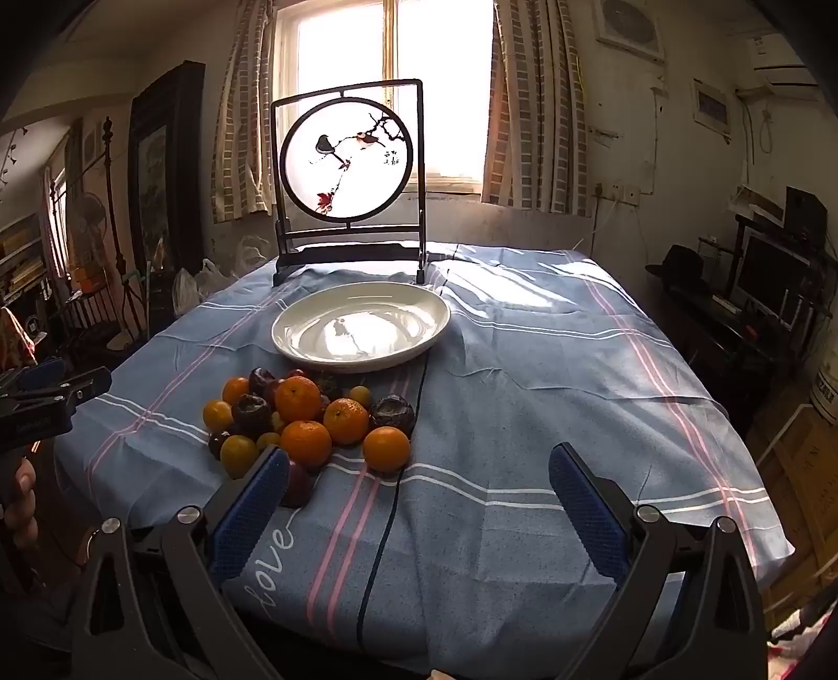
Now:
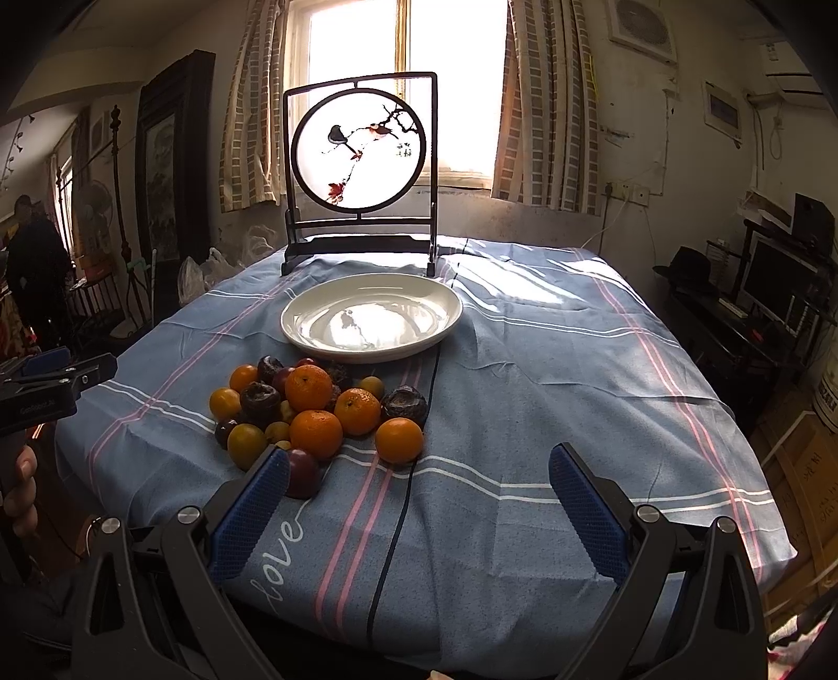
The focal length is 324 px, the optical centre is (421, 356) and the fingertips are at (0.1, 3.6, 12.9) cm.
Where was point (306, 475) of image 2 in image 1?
[297, 482]
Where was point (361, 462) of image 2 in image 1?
[350, 471]
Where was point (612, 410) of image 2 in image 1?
[601, 413]
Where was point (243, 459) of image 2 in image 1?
[236, 469]
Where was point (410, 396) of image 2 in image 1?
[398, 404]
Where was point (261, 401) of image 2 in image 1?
[252, 412]
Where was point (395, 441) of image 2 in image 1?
[382, 450]
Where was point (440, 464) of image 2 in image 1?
[426, 471]
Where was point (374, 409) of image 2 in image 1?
[362, 419]
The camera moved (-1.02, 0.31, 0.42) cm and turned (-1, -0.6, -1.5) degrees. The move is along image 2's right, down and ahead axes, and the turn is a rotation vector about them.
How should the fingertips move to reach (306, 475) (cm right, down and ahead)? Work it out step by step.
Match in image 1: (297, 482)
Lens distortion: too large to triangulate
Estimated depth ≈ 21.3 cm
Right of the camera ≈ -8.4 cm
Down from the camera ≈ 8.6 cm
From the fingertips = (right, down, depth) - fingertips = (-8.4, 8.6, 21.3) - (0.1, 3.6, 12.9) = (-8.5, 5.0, 8.4) cm
Would the fingertips close on that exact spot? no
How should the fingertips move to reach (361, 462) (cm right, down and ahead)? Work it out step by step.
Match in image 1: (350, 471)
Lens distortion: too large to triangulate
Estimated depth ≈ 25.4 cm
Right of the camera ≈ -4.9 cm
Down from the camera ≈ 8.8 cm
From the fingertips = (right, down, depth) - fingertips = (-4.9, 8.8, 25.4) - (0.1, 3.6, 12.9) = (-5.0, 5.2, 12.5) cm
Would the fingertips close on that exact spot? no
